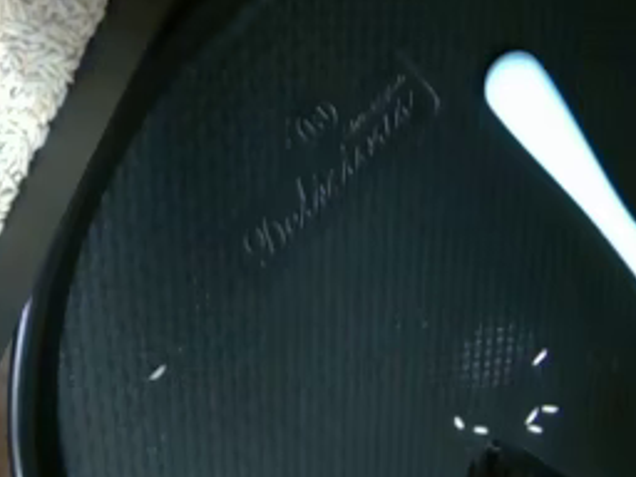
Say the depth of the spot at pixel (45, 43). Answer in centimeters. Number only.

22

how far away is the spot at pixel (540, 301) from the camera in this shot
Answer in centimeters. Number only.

32

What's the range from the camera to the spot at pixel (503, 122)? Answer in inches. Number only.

11

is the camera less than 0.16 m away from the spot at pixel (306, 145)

no

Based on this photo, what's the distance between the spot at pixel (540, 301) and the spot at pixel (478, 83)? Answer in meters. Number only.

0.09

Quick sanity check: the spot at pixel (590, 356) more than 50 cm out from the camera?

no

